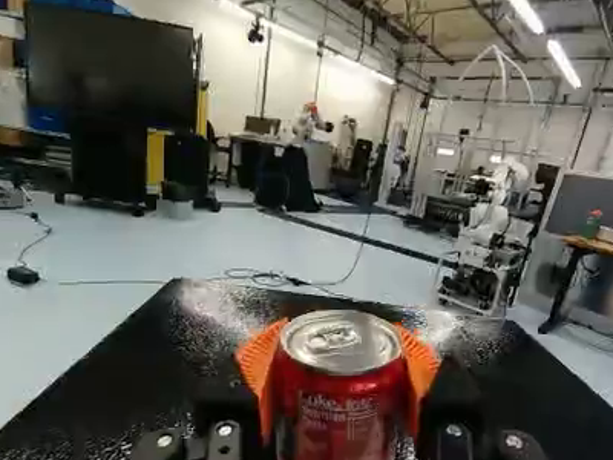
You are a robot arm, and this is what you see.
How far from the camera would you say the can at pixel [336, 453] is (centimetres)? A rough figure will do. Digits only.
15
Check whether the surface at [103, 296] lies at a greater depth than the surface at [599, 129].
no
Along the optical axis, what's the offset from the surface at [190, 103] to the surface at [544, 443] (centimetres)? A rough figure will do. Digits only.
-343
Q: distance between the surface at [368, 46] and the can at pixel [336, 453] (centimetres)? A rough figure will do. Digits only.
849
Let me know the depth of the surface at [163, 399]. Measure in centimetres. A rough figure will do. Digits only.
27
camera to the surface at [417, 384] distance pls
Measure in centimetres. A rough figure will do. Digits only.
14
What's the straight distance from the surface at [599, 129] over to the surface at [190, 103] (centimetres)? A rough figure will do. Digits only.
692
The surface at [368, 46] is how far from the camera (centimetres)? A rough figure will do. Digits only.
770
